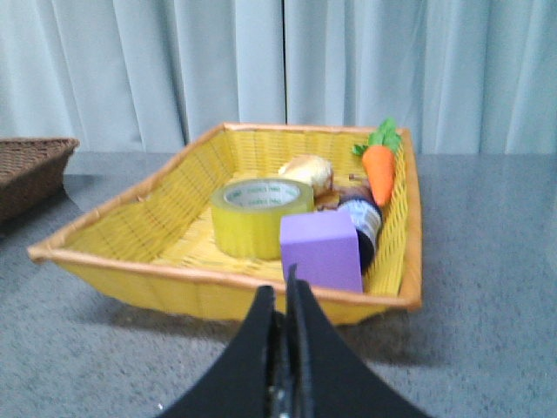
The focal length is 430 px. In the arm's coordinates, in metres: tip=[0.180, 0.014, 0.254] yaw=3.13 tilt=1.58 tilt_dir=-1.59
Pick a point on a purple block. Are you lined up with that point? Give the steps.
Purple block: pixel (318, 239)
Going straight down, the gripper lands: below the picture
Gap right in the picture ≈ 0.024 m
Gap up in the picture ≈ 0.192 m
Picture right, in the arm's axes = (cos(yaw), sin(yaw)) = (cos(3.13), sin(3.13)) = (-1.000, 0.012)
Picture up, in the arm's axes = (-sin(yaw), cos(yaw)) = (-0.012, -1.000)
Move = gap right * picture right + gap up * picture up = 0.024 * (-1.000, 0.012) + 0.192 * (-0.012, -1.000) = (-0.026, -0.192) m
New position = tip + move = (0.180, 0.014) + (-0.026, -0.192) = (0.154, -0.178) m
Length of the move = sqrt((-0.026)^2 + (-0.192)^2) = 0.194 m
Lined up (within 0.02 m)? 0.194 >= 0.02, so no
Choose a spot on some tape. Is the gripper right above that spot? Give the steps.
Tape: pixel (242, 208)
Going straight down, the gripper lands: below the picture
Gap right in the picture ≈ -0.042 m
Gap up in the picture ≈ 0.296 m
Picture right, in the arm's axes = (cos(yaw), sin(yaw)) = (cos(3.13), sin(3.13)) = (-1.000, 0.012)
Picture up, in the arm's axes = (-sin(yaw), cos(yaw)) = (-0.012, -1.000)
Move = gap right * picture right + gap up * picture up = -0.042 * (-1.000, 0.012) + 0.296 * (-0.012, -1.000) = (0.038, -0.297) m
New position = tip + move = (0.180, 0.014) + (0.038, -0.297) = (0.218, -0.283) m
Length of the move = sqrt(0.038^2 + (-0.297)^2) = 0.299 m
Lined up (within 0.02 m)? 0.299 >= 0.02, so no
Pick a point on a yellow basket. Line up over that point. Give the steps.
Yellow basket: pixel (144, 248)
Going straight down, the gripper lands: below the picture
Gap right in the picture ≈ -0.143 m
Gap up in the picture ≈ 0.288 m
Picture right, in the arm's axes = (cos(yaw), sin(yaw)) = (cos(3.13), sin(3.13)) = (-1.000, 0.012)
Picture up, in the arm's axes = (-sin(yaw), cos(yaw)) = (-0.012, -1.000)
Move = gap right * picture right + gap up * picture up = -0.143 * (-1.000, 0.012) + 0.288 * (-0.012, -1.000) = (0.140, -0.290) m
New position = tip + move = (0.180, 0.014) + (0.140, -0.290) = (0.320, -0.276) m
Length of the move = sqrt(0.140^2 + (-0.290)^2) = 0.322 m
Already lined up (within 0.02 m)? 0.322 >= 0.02, so no
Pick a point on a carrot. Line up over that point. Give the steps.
Carrot: pixel (378, 154)
Going straight down, the gripper lands: below the picture
Gap right in the picture ≈ 0.118 m
Gap up in the picture ≈ 0.421 m
Picture right, in the arm's axes = (cos(yaw), sin(yaw)) = (cos(3.13), sin(3.13)) = (-1.000, 0.012)
Picture up, in the arm's axes = (-sin(yaw), cos(yaw)) = (-0.012, -1.000)
Move = gap right * picture right + gap up * picture up = 0.118 * (-1.000, 0.012) + 0.421 * (-0.012, -1.000) = (-0.123, -0.420) m
New position = tip + move = (0.180, 0.014) + (-0.123, -0.420) = (0.057, -0.406) m
Length of the move = sqrt((-0.123)^2 + (-0.420)^2) = 0.438 m
Already lined up (within 0.02 m)? 0.438 >= 0.02, so no
